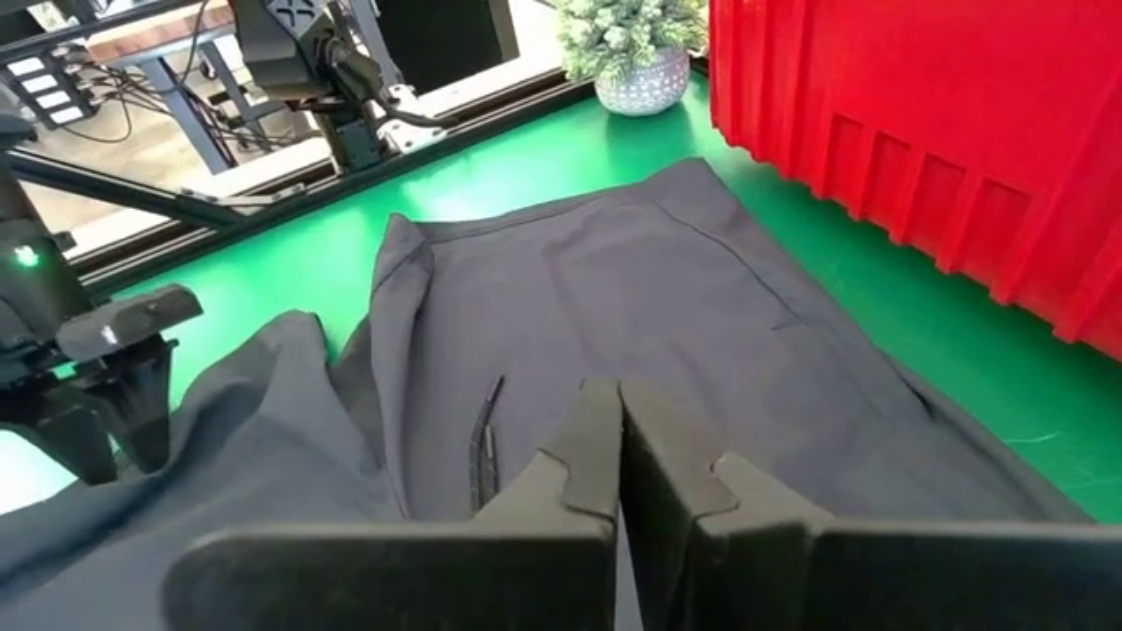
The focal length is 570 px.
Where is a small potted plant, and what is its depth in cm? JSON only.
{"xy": [628, 37], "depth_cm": 48.4}
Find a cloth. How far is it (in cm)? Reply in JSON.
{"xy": [628, 283], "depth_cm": 38.2}
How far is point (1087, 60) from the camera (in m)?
0.202
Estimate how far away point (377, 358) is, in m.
0.341
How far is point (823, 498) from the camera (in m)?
0.261
